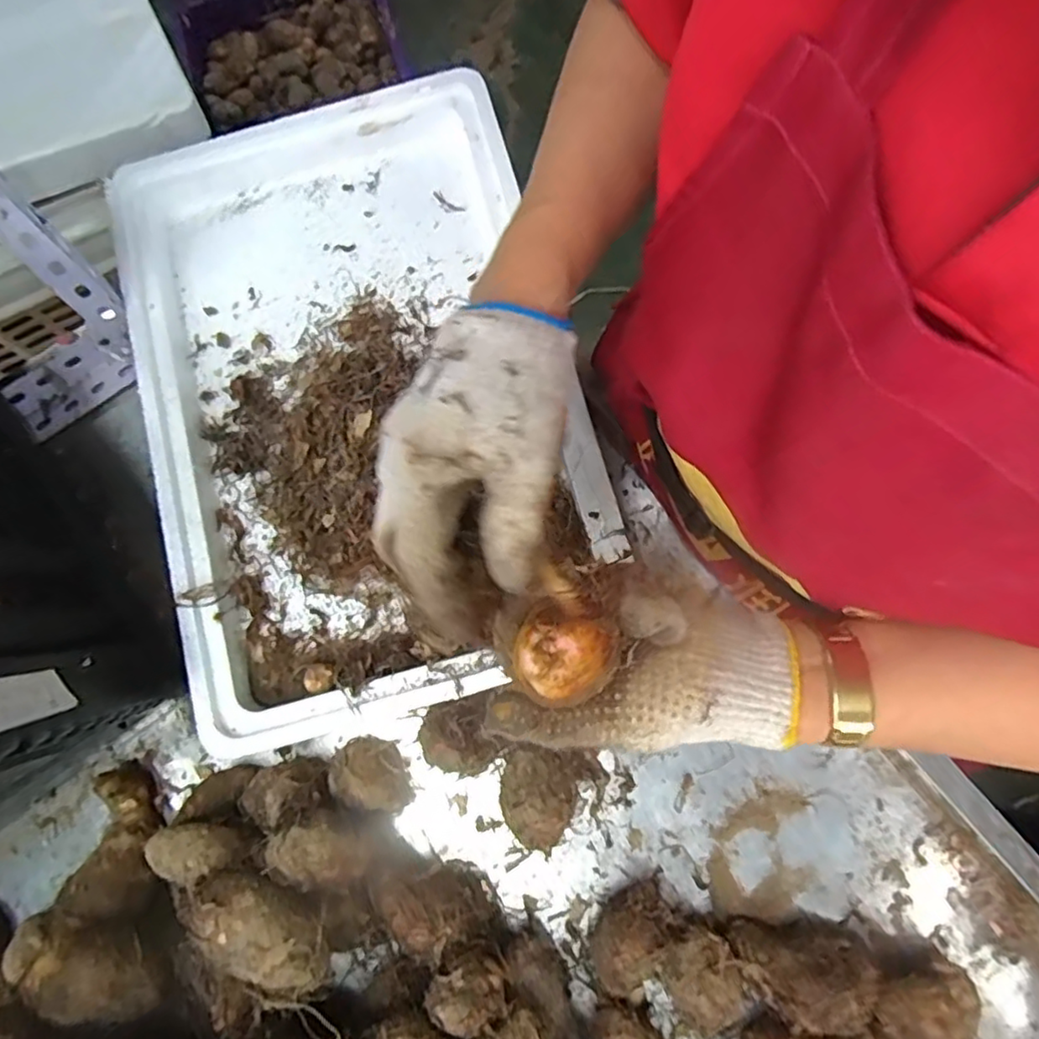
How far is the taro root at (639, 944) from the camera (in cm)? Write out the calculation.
Opposite edges: (657, 877), (605, 992)
Physical size ≈ 7.7 cm
Size in the image = √((657 − 605)² + (992 − 877)²) = 126 px
Focal length ≈ 630 px
Distance = focal length × physical size / size in the image = 630 × 7.7 / 126 = 38.5 cm
